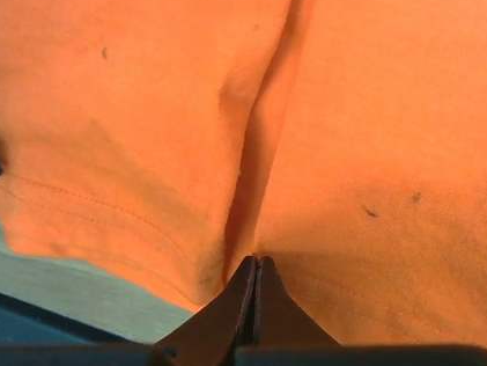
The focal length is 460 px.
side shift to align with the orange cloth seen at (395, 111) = 3.8 cm to the right
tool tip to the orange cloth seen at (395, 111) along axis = 1.7 cm
